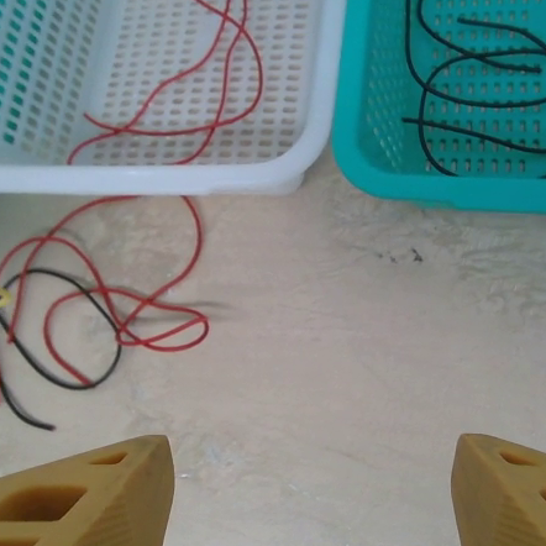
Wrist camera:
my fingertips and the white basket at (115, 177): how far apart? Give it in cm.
about 22.9 centimeters

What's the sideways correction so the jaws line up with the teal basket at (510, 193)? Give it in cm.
right by 9.2 centimeters

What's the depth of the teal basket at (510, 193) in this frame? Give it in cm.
about 22.8 centimeters

